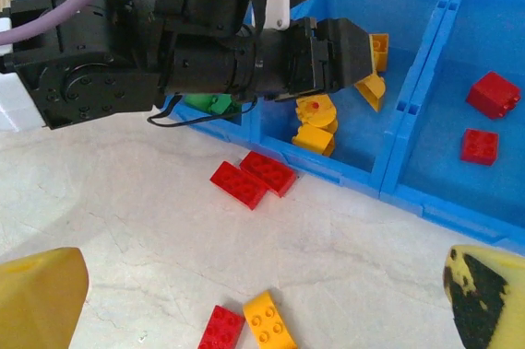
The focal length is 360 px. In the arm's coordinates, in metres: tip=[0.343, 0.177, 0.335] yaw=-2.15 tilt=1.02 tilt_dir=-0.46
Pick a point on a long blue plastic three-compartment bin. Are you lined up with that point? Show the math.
Long blue plastic three-compartment bin: pixel (467, 22)
Where the gripper would land if it went straight down: (327, 328)
Error right in the image ≈ 0.192 m
Error up in the image ≈ 0.296 m
Image right, in the arm's axes = (cos(yaw), sin(yaw)) = (cos(-2.15), sin(-2.15)) = (-0.547, -0.837)
Image up, in the arm's axes = (-sin(yaw), cos(yaw)) = (0.837, -0.547)
Move = error right × image right + error up × image up = 0.192 × (-0.547, -0.837) + 0.296 × (0.837, -0.547) = (0.143, -0.323) m
New position = tip + move = (0.343, 0.177) + (0.143, -0.323) = (0.486, -0.146) m
Length of the move = √(0.143² + (-0.323)²) = 0.353 m
Lined up (within 0.02 m)? 0.353 ≥ 0.02, so no
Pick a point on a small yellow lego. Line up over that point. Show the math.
Small yellow lego: pixel (372, 87)
Where the gripper would land if it went straight down: (327, 328)
Error right in the image ≈ 0.082 m
Error up in the image ≈ 0.258 m
Image right, in the arm's axes = (cos(yaw), sin(yaw)) = (cos(-2.15), sin(-2.15)) = (-0.547, -0.837)
Image up, in the arm's axes = (-sin(yaw), cos(yaw)) = (0.837, -0.547)
Move = error right × image right + error up × image up = 0.082 × (-0.547, -0.837) + 0.258 × (0.837, -0.547) = (0.171, -0.210) m
New position = tip + move = (0.343, 0.177) + (0.171, -0.210) = (0.514, -0.033) m
Length of the move = √(0.171² + (-0.210)²) = 0.271 m
Lined up already (within 0.02 m)? 0.271 ≥ 0.02, so no
